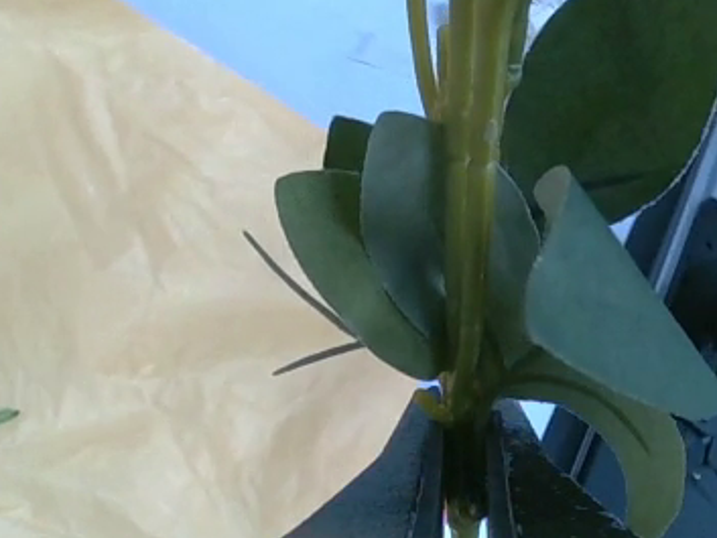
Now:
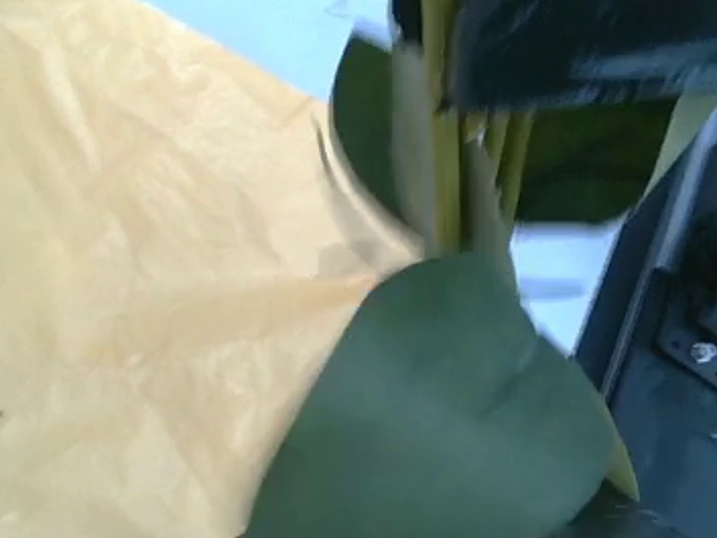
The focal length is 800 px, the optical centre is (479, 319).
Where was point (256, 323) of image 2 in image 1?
[265, 342]
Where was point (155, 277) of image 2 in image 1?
[172, 293]
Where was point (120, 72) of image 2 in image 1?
[153, 100]
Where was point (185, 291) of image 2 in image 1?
[200, 308]
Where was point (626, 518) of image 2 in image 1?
on the gripper
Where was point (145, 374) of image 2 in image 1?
[157, 384]
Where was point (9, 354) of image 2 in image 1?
[31, 356]
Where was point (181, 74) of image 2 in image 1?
[210, 106]
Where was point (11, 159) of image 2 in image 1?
[46, 175]
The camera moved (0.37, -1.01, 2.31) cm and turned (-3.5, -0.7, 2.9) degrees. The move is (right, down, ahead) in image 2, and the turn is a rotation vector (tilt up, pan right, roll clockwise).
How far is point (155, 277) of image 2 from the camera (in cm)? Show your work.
In image 1: (172, 293)
Lens distortion: small
Without the rotation = (172, 293) rotated by (3.5, 0.7, -2.9) degrees = (180, 260)
Parallax in x = 180 - 155 = 25 px
Pixels from centre = 180 - 479 = -299 px
Depth = (focal length × move right - pixels from centre × move ahead) / parallax = (800 × 0.37 - (-299) × 2.31) / 25 = (296 - (-690.69)) / 25 = 986.69 / 25 = 39.5 cm
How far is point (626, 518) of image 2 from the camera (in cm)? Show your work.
In image 1: it moves with the camera, so can't triangulate
Estimated depth ≈ 8.8 cm
